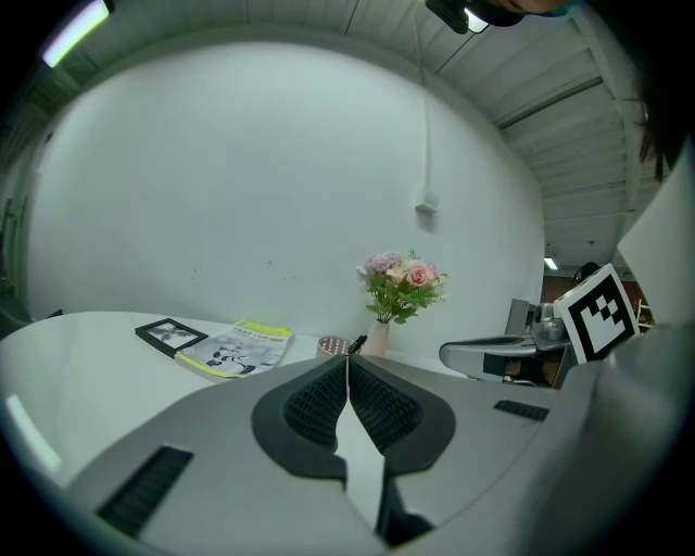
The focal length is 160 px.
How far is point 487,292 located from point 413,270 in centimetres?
86.1

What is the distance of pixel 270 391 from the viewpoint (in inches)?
2.42

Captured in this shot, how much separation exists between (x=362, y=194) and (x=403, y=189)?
0.619 ft

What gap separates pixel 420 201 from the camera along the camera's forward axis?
59.2 cm

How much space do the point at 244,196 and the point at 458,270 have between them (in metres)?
0.944

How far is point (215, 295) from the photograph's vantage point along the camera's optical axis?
1.477ft

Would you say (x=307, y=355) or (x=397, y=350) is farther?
(x=397, y=350)

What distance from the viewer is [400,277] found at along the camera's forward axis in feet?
1.196

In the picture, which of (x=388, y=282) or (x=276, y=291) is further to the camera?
(x=276, y=291)

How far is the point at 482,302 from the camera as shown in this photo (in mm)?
796

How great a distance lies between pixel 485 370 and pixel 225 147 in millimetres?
837

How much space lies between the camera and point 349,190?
54.1 cm

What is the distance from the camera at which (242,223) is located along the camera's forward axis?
459mm

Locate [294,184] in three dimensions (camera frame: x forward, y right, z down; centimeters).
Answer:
(49.1, -17.4, -31.1)

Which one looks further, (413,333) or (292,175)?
(413,333)

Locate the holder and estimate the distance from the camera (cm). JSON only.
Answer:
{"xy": [332, 345], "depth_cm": 34.0}

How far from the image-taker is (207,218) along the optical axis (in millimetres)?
424

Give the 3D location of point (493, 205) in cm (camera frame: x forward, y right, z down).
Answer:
(79.7, 93.9, -45.9)
